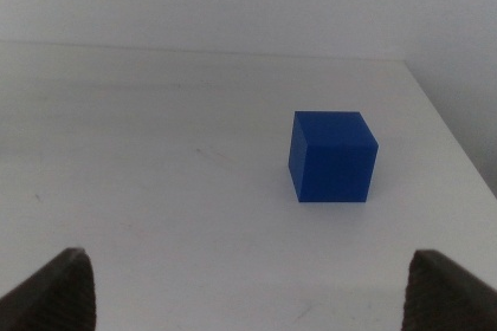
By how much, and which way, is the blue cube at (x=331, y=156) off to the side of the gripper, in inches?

2.7 in right.

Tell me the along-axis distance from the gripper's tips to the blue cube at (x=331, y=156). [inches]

10.0 in.

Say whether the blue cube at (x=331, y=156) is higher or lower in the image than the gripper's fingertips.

Higher.

